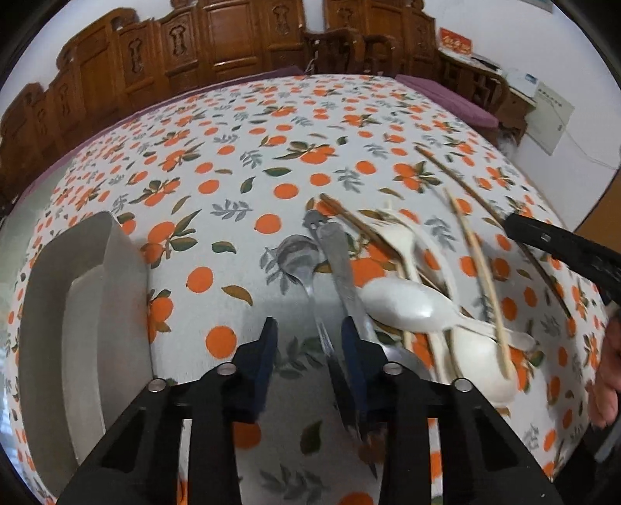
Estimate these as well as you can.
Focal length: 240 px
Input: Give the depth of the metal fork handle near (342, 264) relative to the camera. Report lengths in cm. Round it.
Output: About 16 centimeters
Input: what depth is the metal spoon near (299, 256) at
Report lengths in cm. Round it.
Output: About 17 centimeters
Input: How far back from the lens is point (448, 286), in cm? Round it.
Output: About 15 centimeters
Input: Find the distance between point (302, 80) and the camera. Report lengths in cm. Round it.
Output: About 41 centimeters
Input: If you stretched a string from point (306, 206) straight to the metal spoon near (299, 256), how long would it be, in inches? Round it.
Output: About 2 inches
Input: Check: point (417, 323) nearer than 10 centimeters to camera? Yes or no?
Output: No
